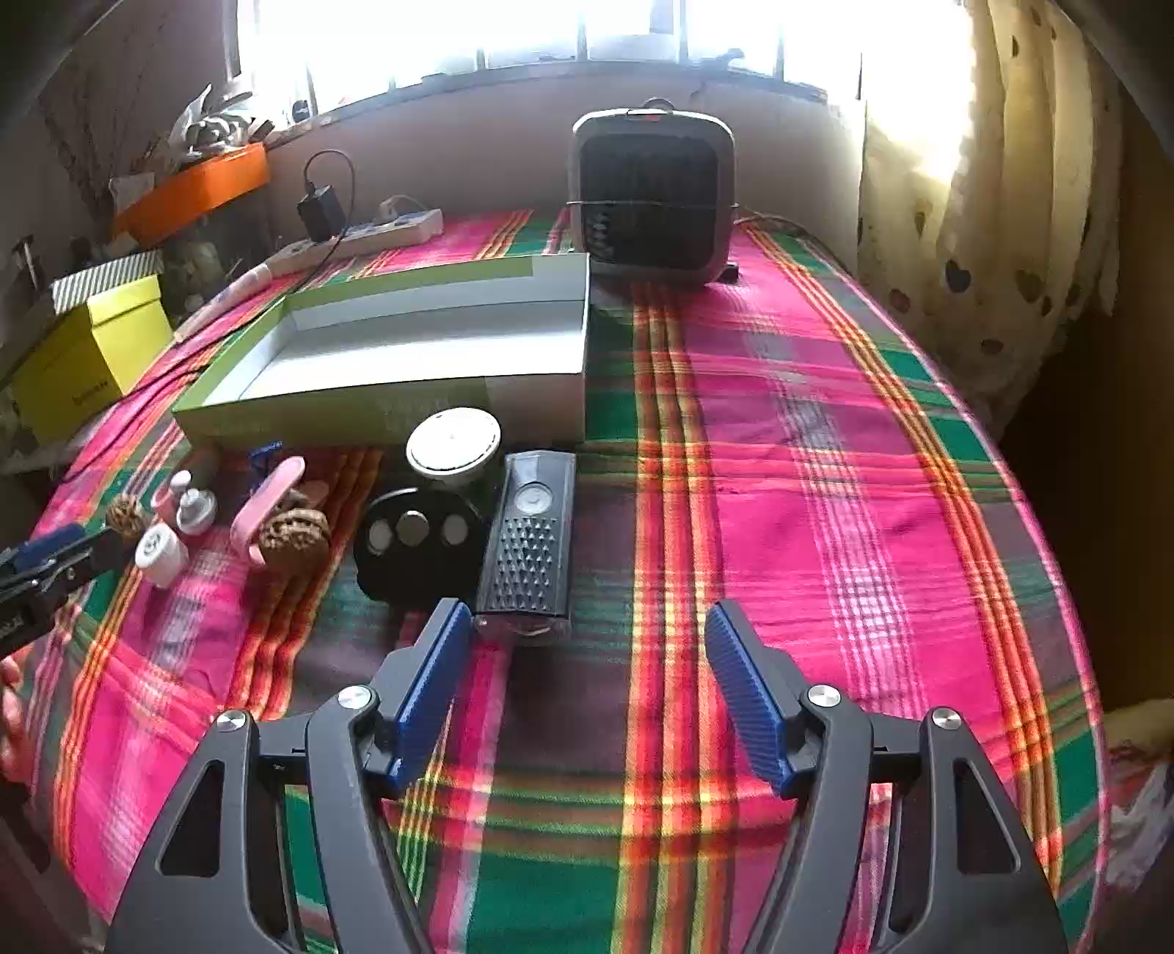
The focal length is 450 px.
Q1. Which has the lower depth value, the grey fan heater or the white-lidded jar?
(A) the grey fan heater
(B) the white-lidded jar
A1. B

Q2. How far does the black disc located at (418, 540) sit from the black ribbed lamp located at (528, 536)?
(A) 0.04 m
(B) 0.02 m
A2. A

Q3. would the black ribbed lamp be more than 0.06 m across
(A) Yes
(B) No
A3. B

